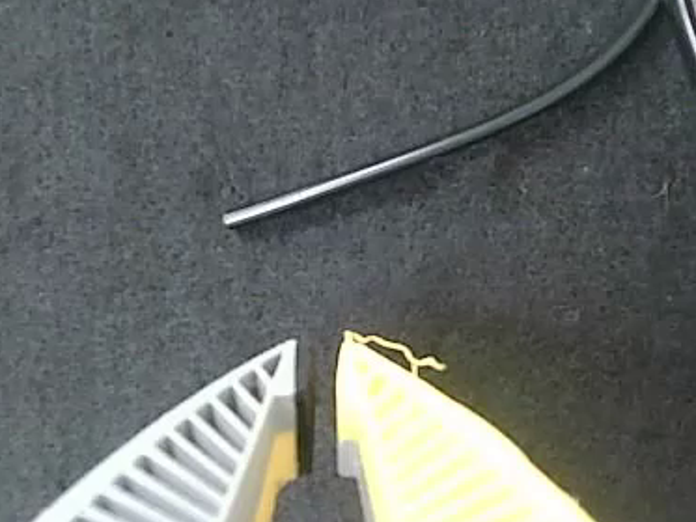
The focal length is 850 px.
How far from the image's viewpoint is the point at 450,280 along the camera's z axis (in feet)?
0.478

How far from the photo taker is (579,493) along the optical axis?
13.8cm

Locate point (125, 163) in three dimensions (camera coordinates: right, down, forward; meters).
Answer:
(-0.042, -0.018, 0.158)

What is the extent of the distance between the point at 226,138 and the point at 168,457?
0.231 ft

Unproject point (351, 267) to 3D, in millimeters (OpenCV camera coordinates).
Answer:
(1, 1, 149)

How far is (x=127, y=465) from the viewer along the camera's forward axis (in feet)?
0.327

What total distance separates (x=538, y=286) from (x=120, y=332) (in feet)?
0.244

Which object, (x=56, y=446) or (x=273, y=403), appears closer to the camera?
(x=273, y=403)

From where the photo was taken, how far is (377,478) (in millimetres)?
104

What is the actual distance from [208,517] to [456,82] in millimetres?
90

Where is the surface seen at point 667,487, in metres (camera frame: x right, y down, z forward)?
(0.050, 0.036, 0.136)

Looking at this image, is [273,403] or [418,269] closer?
[273,403]

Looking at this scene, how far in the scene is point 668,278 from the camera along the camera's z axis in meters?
0.140

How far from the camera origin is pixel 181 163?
156 mm

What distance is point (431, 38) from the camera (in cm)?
15.2

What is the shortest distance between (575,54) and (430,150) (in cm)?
3.0

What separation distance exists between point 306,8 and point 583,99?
0.053 metres

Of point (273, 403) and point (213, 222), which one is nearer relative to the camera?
point (273, 403)

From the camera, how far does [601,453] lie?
0.138m

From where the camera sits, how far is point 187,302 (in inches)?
6.00

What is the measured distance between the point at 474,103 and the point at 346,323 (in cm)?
4.5
